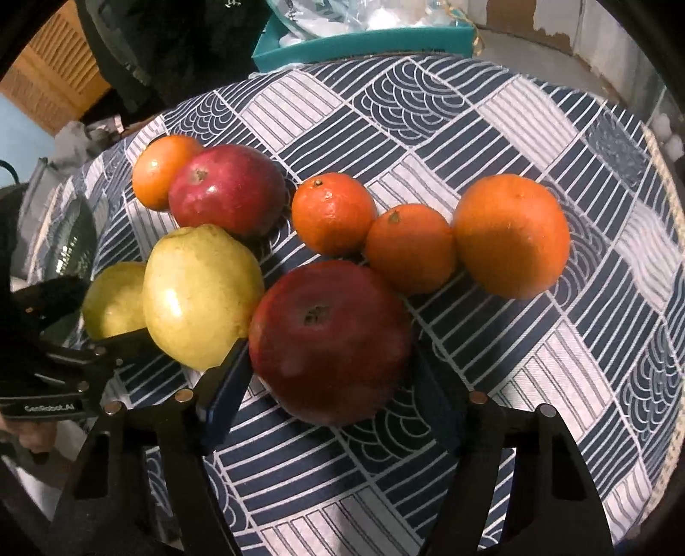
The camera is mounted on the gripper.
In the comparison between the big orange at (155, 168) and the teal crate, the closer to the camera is the big orange.
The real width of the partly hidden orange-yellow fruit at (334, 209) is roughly 4.2 cm.
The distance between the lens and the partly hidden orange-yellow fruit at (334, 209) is 12.4 cm.
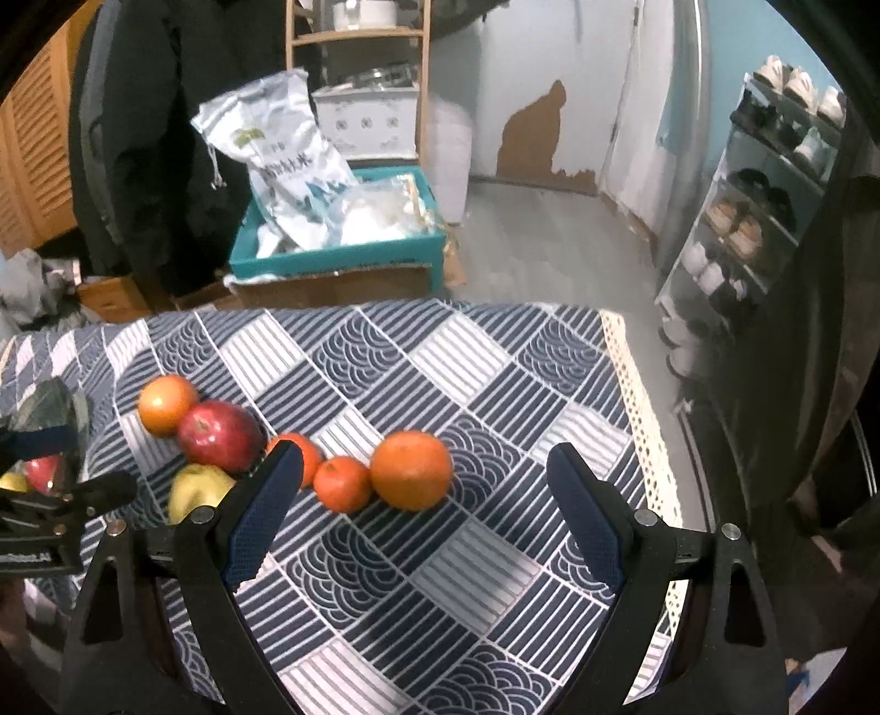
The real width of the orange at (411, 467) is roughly 6.0 cm.
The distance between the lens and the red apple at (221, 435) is 22.7 cm.
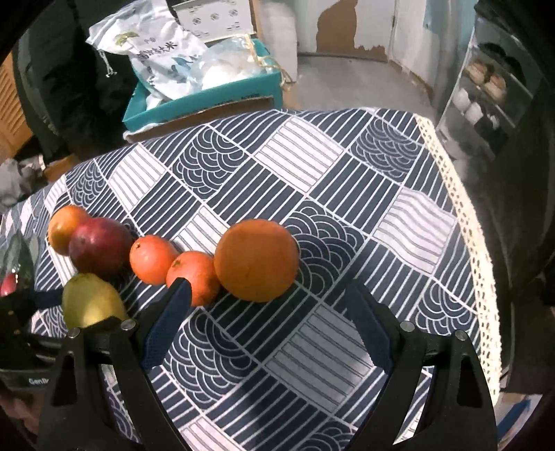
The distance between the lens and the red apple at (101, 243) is 15.3 cm.
